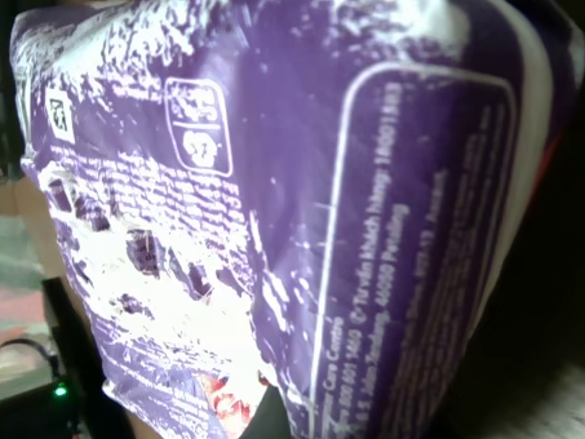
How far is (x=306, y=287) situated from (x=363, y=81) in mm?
31

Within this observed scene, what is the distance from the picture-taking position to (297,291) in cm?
6.5

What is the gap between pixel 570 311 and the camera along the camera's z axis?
0.08 m

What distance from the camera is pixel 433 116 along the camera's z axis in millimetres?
48

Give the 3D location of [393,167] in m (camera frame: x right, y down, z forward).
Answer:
(0.013, -0.007, 0.051)

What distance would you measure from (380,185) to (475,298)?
0.02 metres

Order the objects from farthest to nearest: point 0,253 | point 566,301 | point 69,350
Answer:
point 0,253 > point 69,350 > point 566,301

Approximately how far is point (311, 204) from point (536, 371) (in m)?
0.07

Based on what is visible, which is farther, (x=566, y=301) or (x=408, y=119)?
(x=566, y=301)

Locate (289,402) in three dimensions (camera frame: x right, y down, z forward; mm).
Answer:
(0, 29, 67)

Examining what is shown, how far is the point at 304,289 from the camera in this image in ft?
0.21

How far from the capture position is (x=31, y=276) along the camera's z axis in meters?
0.92

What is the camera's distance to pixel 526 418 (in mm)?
88

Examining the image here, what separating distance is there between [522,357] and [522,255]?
0.02 meters

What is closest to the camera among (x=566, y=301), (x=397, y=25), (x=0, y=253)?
(x=397, y=25)

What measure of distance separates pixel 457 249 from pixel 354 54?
0.03 m

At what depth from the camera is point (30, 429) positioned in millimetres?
429

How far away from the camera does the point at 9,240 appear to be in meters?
0.88

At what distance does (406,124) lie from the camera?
0.05 metres

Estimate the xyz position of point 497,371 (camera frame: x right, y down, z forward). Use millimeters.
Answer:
(48, 35, 92)

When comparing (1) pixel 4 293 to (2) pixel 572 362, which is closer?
(2) pixel 572 362

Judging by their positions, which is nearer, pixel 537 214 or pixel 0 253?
pixel 537 214
